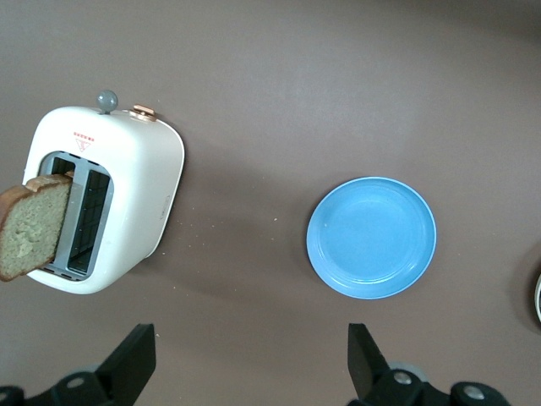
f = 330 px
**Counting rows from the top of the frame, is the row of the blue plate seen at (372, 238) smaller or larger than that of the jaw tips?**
smaller

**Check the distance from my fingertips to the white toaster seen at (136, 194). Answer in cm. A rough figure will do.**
27 cm

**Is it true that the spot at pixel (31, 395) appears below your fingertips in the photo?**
yes

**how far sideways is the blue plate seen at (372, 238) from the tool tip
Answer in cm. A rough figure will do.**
17 cm to the right

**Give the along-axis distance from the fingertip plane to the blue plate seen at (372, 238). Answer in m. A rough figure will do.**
0.36 m

